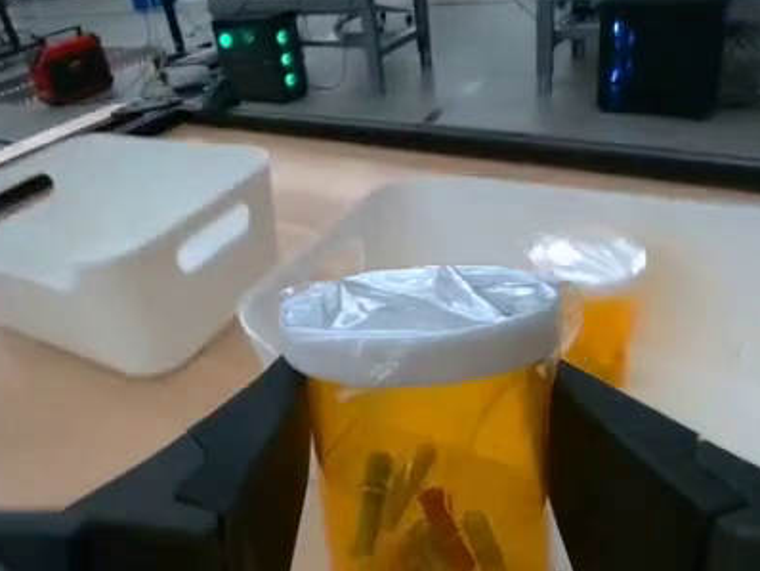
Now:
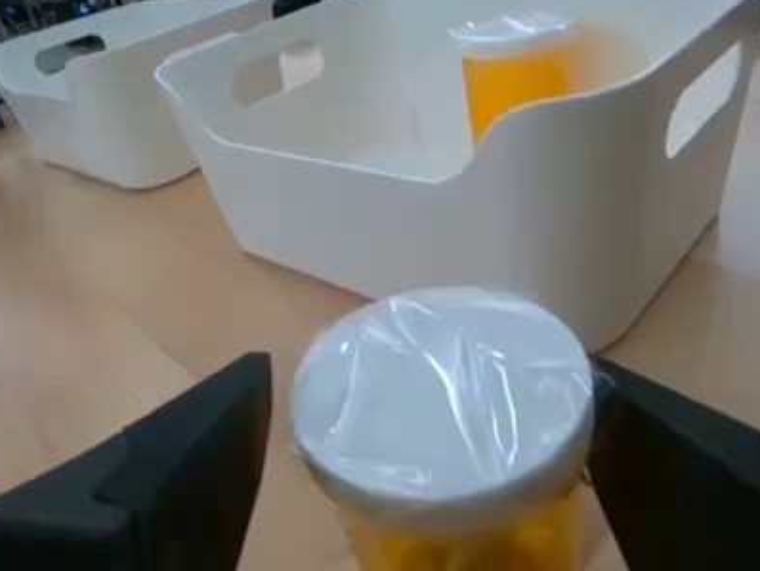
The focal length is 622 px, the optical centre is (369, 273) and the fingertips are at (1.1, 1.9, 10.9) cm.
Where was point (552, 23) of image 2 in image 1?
[632, 257]
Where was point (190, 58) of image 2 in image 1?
[268, 292]
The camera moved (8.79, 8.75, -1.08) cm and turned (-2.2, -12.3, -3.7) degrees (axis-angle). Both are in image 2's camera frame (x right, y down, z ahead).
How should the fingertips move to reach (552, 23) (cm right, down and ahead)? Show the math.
Match in image 1: (632, 257)
Lens distortion: small
With the camera's turn undone = (632, 257) rotated by (2.2, 12.3, 3.7) degrees = (810, 253)
Disparity in x = 810 - 552 = 258 px
Pixels from centre = 810 - 369 = 441 px
Depth = (focal length × move right - pixels from centre × move ahead) / disparity = (622 × 8.79 - 441 × (-1.08)) / 258 = (5467.38 - (-476.28)) / 258 = 5943.66 / 258 = 23.0 cm
Right of the camera = (x - centre x) × depth / focal length = (552 - 369) × 23.0 / 622 = 6.8 cm
Down from the camera = (y - centre y) × depth / focal length = (23 - 273) × 23.0 / 622 = -9.2 cm
Offset = (right, down, depth) - fingertips = (6.8, -9.2, 23.0) - (1.1, 1.9, 10.9) = (5.7, -11.1, 12.1) cm
Between the fingers? no
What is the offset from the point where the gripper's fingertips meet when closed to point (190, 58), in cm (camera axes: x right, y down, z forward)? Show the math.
Match in image 1: (268, 292)
Lens distortion: small
With the camera's turn undone = (268, 292) rotated by (2.2, 12.3, 3.7) degrees = (402, 266)
Disparity in x = 402 - 190 = 212 px
Pixels from centre = 402 - 369 = 33 px
Depth = (focal length × move right - pixels from centre × move ahead) / disparity = (622 × 8.79 - 33 × (-1.08)) / 212 = (5467.38 - (-35.64)) / 212 = 5503.02 / 212 = 26.0 cm
Right of the camera = (x - centre x) × depth / focal length = (190 - 369) × 26.0 / 622 = -7.5 cm
Down from the camera = (y - centre y) × depth / focal length = (58 - 273) × 26.0 / 622 = -9.0 cm
Offset = (right, down, depth) - fingertips = (-7.5, -9.0, 26.0) - (1.1, 1.9, 10.9) = (-8.6, -10.9, 15.1) cm
Between the fingers? no
